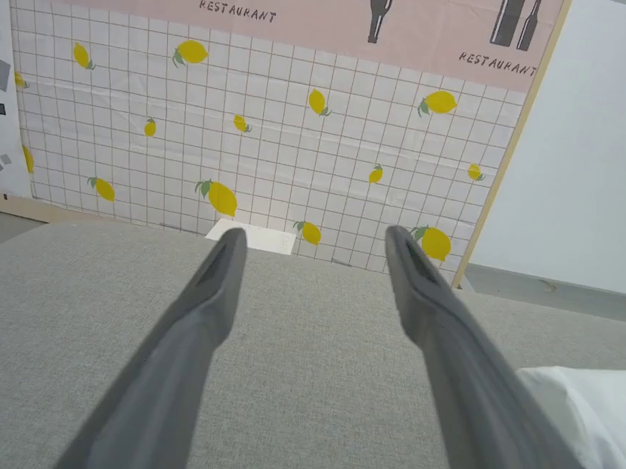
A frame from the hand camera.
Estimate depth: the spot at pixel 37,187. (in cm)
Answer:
Close to 100.8 centimetres.
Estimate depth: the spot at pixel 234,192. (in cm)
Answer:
Close to 96.2 centimetres.
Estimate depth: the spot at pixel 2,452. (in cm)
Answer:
Close to 20.0 centimetres.
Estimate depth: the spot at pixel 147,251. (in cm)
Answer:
Close to 42.4 centimetres.
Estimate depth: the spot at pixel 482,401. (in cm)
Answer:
Close to 7.6 centimetres.
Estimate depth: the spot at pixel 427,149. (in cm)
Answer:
Close to 87.0 centimetres.
